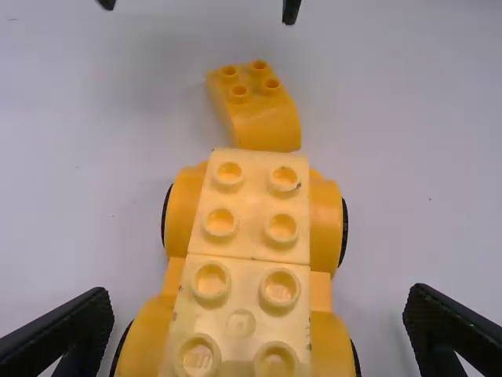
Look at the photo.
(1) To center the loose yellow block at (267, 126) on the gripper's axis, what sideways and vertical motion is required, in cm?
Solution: right 0.4 cm, then up 3.8 cm
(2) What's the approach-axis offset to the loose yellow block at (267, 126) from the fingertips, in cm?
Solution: approximately 6.7 cm
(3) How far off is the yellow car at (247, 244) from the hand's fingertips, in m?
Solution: approximately 0.026 m
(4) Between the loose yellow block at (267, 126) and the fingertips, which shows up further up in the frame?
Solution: the loose yellow block at (267, 126)
